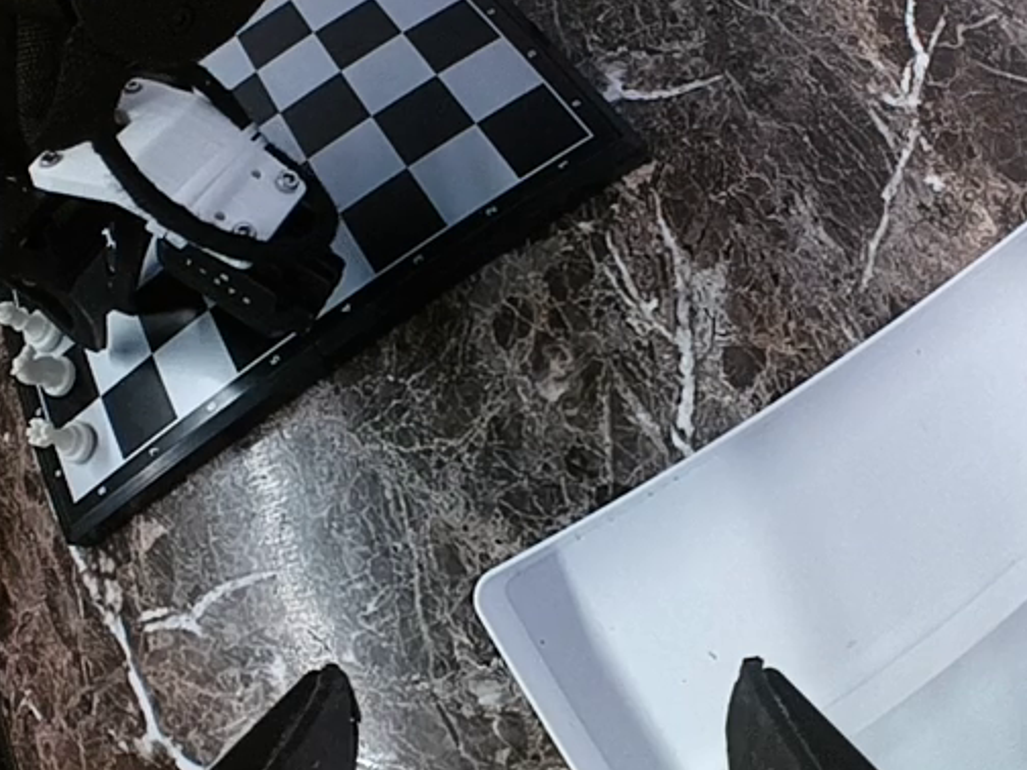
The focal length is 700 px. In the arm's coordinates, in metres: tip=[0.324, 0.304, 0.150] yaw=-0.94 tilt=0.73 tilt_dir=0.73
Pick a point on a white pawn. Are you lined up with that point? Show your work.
White pawn: at (35, 371)
Where the gripper would land if lowered vertically: (579, 618)
Gap right in the picture ≈ -0.216 m
Gap up in the picture ≈ 0.082 m
Picture right, in the arm's axes = (cos(yaw), sin(yaw)) = (cos(-0.94), sin(-0.94)) = (0.590, -0.808)
Picture up, in the arm's axes = (-sin(yaw), cos(yaw)) = (0.808, 0.590)
Move = gap right × picture right + gap up × picture up = -0.216 × (0.590, -0.808) + 0.082 × (0.808, 0.590) = (-0.061, 0.223) m
Target = tip + move = (0.324, 0.304) + (-0.061, 0.223) = (0.263, 0.527) m
Distance to move = √((-0.061)² + 0.223²) = 0.231 m
Lined up (within 0.02 m)? 0.231 ≥ 0.02, so no
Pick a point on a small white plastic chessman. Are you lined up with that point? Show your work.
Small white plastic chessman: at (76, 438)
Where the gripper would land if lowered vertically: (579, 618)
Gap right in the picture ≈ -0.200 m
Gap up in the picture ≈ 0.057 m
Picture right, in the arm's axes = (cos(yaw), sin(yaw)) = (cos(-0.94), sin(-0.94)) = (0.590, -0.808)
Picture up, in the arm's axes = (-sin(yaw), cos(yaw)) = (0.808, 0.590)
Move = gap right × picture right + gap up × picture up = -0.200 × (0.590, -0.808) + 0.057 × (0.808, 0.590) = (-0.072, 0.195) m
Target = tip + move = (0.324, 0.304) + (-0.072, 0.195) = (0.252, 0.499) m
Distance to move = √((-0.072)² + 0.195²) = 0.208 m
Lined up (within 0.02 m)? 0.208 ≥ 0.02, so no
